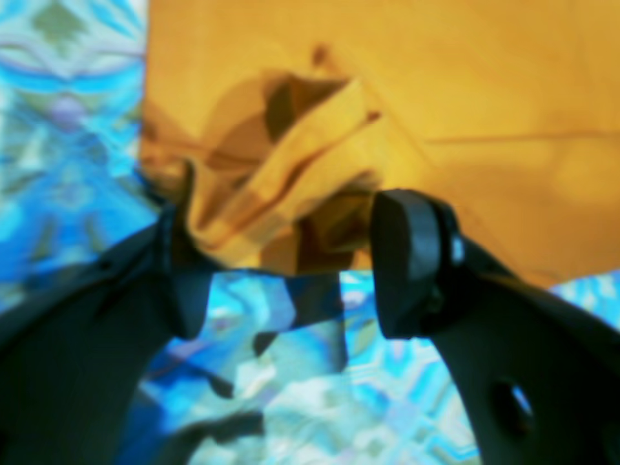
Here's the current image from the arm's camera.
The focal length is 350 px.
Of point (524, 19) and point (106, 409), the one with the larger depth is point (524, 19).
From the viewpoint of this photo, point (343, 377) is 14cm away.
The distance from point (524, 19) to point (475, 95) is 5cm.
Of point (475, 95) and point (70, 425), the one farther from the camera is point (475, 95).
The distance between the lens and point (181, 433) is 13cm.
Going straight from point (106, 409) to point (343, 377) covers 9cm.
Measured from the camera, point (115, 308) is 7cm away.
